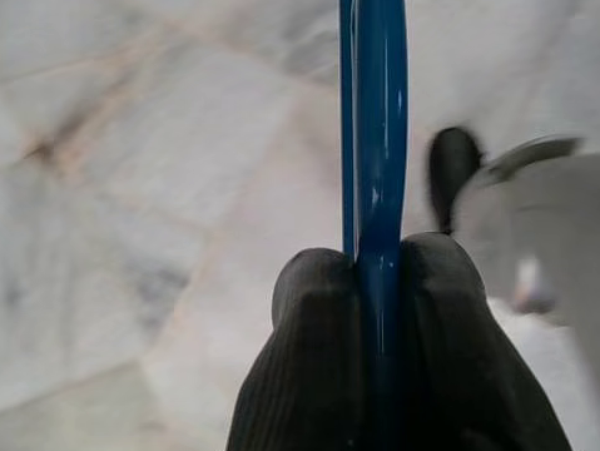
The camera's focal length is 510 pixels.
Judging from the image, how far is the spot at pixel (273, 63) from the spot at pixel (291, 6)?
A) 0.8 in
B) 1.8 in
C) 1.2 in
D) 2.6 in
D
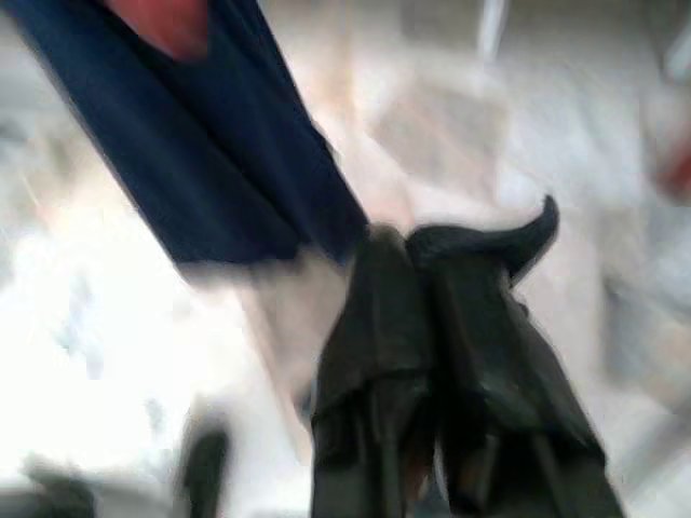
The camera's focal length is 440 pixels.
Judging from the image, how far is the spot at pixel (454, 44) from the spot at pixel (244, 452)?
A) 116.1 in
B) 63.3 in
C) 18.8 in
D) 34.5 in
D
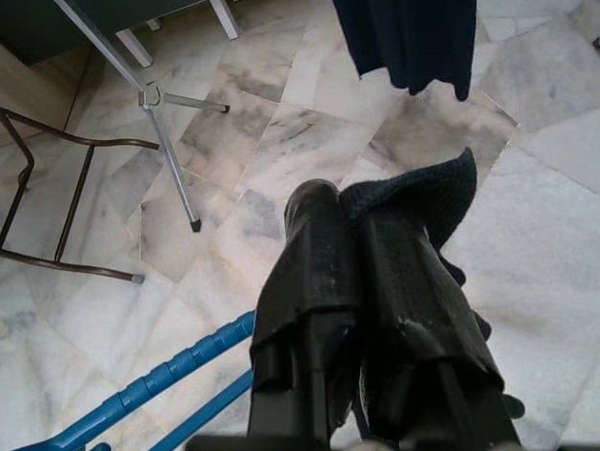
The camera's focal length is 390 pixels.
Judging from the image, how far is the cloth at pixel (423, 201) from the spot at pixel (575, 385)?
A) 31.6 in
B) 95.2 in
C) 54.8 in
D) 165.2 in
A
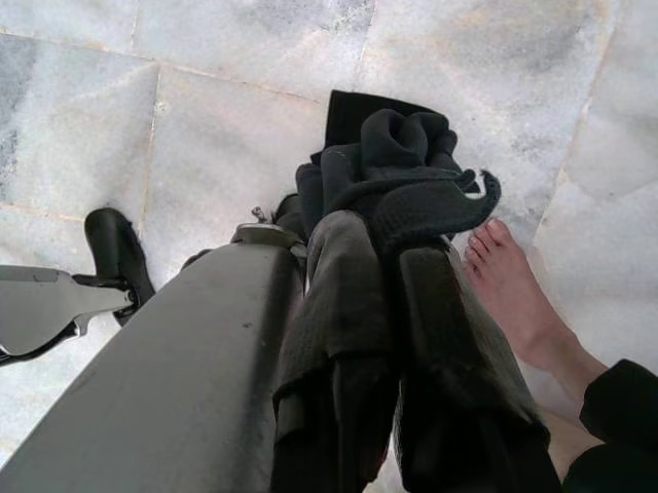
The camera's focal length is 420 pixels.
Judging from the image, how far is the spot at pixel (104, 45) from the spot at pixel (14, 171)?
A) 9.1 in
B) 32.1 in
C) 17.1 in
A
